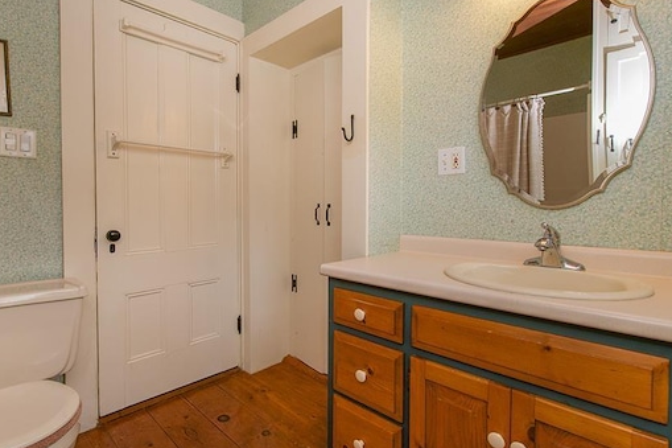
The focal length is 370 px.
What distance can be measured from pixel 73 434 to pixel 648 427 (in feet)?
4.80

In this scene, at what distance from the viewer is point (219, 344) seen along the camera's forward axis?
215 cm

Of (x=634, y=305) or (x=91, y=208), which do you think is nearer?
(x=634, y=305)

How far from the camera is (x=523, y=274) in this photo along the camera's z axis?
53.7 inches

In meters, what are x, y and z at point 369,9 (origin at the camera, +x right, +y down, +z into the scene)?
(0.13, -0.92, 1.65)

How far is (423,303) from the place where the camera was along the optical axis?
44.6 inches

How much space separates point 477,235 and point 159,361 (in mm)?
1707

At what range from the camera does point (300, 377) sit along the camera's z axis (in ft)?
7.24

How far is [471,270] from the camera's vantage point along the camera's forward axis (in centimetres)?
136

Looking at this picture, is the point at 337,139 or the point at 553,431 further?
the point at 337,139

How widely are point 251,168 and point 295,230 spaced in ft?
1.61

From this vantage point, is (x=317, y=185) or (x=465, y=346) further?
(x=317, y=185)

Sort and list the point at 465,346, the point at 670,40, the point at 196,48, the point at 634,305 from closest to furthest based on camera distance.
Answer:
the point at 634,305 < the point at 465,346 < the point at 670,40 < the point at 196,48

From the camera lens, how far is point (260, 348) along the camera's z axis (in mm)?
2257

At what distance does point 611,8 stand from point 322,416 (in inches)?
78.1

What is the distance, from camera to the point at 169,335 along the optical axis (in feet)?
6.28

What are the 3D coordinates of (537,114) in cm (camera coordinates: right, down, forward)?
(75, -41, 147)

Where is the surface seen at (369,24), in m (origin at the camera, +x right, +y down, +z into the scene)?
(0.13, -0.86, 1.65)

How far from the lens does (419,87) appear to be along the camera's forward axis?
1.77 meters

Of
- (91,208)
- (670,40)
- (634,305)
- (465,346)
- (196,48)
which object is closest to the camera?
(634,305)

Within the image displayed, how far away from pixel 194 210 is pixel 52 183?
0.69 m

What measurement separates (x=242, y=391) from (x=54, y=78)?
180 cm

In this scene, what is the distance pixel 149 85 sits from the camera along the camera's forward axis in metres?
1.82
